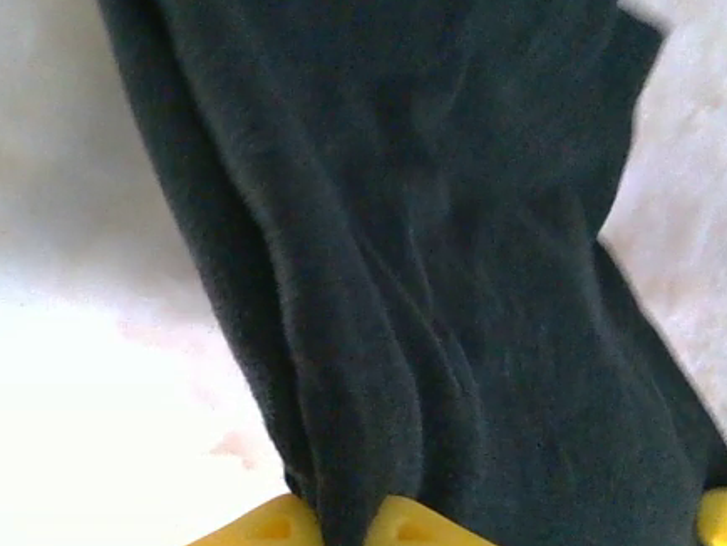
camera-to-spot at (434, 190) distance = 23 centimeters
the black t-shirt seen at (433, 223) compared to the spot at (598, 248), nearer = the black t-shirt seen at (433, 223)
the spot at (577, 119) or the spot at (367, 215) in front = the spot at (367, 215)
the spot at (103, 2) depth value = 14 centimeters
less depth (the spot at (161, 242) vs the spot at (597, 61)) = the spot at (161, 242)
